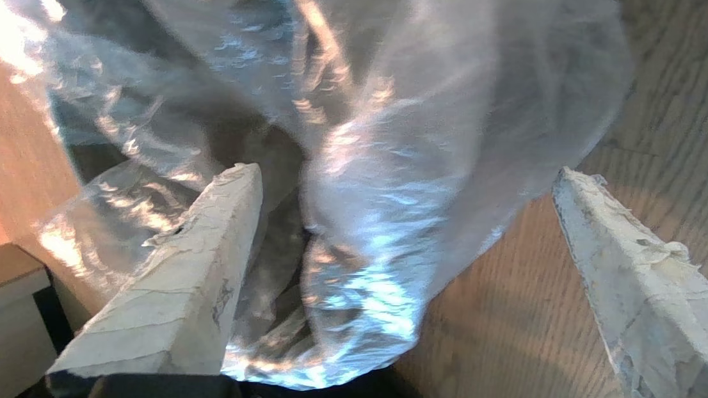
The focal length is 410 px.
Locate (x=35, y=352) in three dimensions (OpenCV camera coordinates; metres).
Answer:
(-1.054, 0.509, 1.404)

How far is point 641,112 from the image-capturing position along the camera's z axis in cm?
33.2

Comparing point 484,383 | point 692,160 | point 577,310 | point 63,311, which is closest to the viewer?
point 692,160

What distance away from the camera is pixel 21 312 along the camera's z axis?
1360mm

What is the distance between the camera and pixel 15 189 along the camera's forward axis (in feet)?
4.231

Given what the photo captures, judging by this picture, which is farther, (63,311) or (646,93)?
(63,311)

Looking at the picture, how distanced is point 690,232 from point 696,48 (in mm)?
152

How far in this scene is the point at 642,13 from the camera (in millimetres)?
310

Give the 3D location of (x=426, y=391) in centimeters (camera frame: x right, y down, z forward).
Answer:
(10.7, 28.6, 60.0)

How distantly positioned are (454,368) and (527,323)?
14.0 cm

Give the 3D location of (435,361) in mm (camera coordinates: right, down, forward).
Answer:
(114, 228, 567)

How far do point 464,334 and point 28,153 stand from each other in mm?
1200

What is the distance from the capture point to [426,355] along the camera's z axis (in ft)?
1.873

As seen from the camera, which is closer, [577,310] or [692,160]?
[692,160]

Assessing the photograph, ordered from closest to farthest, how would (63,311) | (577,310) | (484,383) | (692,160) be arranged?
(692,160) < (577,310) < (484,383) < (63,311)

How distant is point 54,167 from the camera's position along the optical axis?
105.9 centimetres

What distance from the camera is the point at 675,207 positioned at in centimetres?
34.0

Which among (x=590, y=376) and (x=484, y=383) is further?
(x=484, y=383)

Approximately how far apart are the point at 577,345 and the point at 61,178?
1.174 meters

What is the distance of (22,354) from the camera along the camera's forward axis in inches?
53.89

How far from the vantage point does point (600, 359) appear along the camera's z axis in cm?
42.7

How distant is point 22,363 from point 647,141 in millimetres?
1772

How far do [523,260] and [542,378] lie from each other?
15.9cm
